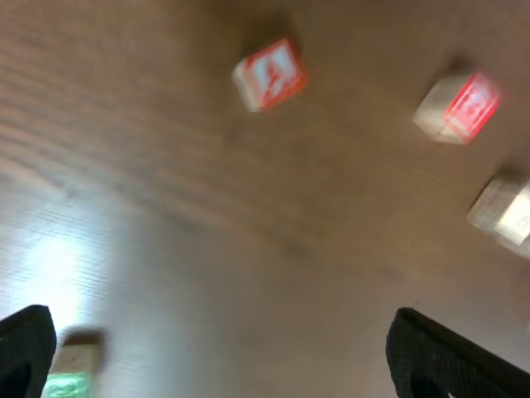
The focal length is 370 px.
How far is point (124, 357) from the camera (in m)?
0.278
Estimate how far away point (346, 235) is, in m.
0.281
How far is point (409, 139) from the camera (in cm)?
27.0
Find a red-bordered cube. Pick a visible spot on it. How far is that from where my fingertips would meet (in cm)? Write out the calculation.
Where the fingertips would meet: at (214, 325), depth ≈ 9.5 cm
Red-bordered cube: at (268, 76), depth ≈ 21.7 cm
Forward = object depth - fingertip depth = 21.7 - 9.5 = 12.2 cm
Right of the fingertips ≈ 3.1 cm
Down from the fingertips ≈ -10.5 cm
Distance = √(forward² + right² + down²) = √(12.2² + 3.1² + (-10.5)²) = 16.4 cm
